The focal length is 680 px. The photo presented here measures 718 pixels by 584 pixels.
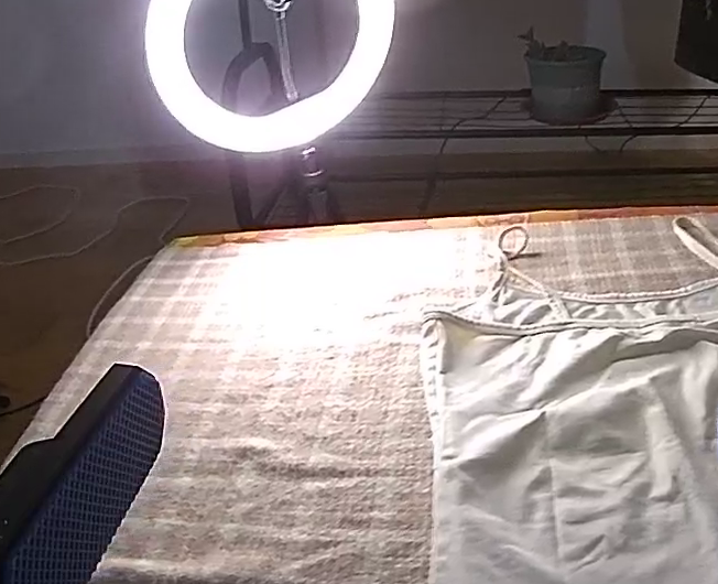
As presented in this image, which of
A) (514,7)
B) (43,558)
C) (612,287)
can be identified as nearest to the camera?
(43,558)

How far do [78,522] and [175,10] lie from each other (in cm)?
55.7

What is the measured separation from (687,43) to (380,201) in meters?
0.71

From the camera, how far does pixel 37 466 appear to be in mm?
88

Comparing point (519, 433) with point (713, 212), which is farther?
point (713, 212)

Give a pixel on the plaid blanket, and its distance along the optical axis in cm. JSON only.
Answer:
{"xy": [257, 478], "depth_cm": 44.2}

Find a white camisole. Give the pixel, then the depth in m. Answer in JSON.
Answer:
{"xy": [653, 532], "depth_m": 0.342}

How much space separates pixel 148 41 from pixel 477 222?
0.38 m

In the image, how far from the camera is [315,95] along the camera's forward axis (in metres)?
0.67

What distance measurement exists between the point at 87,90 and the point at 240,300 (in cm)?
138.2

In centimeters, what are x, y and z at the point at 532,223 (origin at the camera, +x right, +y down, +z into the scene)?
(17.7, -6.9, 67.8)

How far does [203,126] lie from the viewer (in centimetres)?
62.6

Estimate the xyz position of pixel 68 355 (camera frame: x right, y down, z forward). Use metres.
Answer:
(-0.511, 0.125, 1.117)

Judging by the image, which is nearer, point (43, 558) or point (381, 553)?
point (43, 558)

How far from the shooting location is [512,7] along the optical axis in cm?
142.0

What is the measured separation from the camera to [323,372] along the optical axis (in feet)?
1.73

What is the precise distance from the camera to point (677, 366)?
449 millimetres

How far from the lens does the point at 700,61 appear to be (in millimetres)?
1113

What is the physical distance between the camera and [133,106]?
1.72 meters

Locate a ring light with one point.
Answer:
[271, 28]
